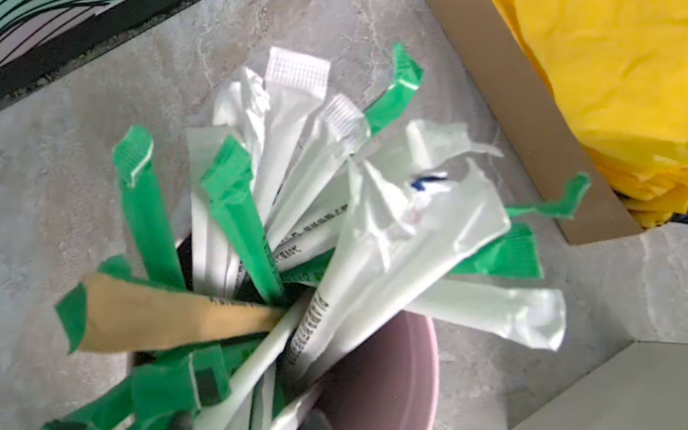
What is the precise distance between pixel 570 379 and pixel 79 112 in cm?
36.9

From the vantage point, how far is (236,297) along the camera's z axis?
0.17 m

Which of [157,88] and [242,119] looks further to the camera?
[157,88]

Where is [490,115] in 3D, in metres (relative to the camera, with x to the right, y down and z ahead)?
(0.105, -0.071, 0.379)

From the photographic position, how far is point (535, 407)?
0.35 metres

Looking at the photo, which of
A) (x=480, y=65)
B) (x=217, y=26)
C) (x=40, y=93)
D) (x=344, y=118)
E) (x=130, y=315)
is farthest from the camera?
(x=480, y=65)

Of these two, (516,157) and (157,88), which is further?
(516,157)

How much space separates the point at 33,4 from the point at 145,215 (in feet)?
0.88

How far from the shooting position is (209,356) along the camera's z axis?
0.12 meters

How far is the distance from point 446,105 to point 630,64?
121mm

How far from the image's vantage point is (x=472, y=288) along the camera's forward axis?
152mm

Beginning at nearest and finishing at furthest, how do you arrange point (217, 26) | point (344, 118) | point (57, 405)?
1. point (344, 118)
2. point (57, 405)
3. point (217, 26)

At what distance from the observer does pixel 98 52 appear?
0.32 m

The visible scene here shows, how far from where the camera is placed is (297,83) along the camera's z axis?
0.365ft

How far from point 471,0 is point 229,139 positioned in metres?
0.29

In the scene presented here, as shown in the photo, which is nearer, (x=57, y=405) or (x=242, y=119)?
(x=242, y=119)

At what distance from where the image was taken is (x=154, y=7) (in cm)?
33.8

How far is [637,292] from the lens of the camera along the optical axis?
0.39 m

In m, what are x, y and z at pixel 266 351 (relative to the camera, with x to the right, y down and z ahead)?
(-0.028, 0.043, 0.166)

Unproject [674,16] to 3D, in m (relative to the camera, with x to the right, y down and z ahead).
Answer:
(0.229, -0.135, 0.381)

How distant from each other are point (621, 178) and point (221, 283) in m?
0.27

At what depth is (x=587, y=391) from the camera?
34.2cm

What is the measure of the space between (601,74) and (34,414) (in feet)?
1.37
